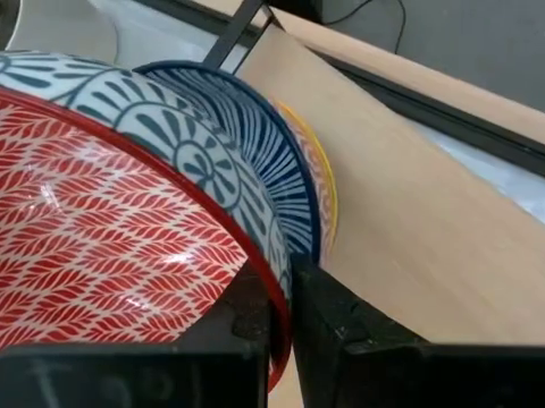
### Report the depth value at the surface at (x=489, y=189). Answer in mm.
about 202 mm

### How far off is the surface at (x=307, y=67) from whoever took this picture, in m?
about 0.225 m

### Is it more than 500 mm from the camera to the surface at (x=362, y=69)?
no

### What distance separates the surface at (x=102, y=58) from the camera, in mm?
about 410 mm

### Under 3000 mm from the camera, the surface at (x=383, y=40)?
yes

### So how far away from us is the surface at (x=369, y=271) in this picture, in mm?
about 220 mm

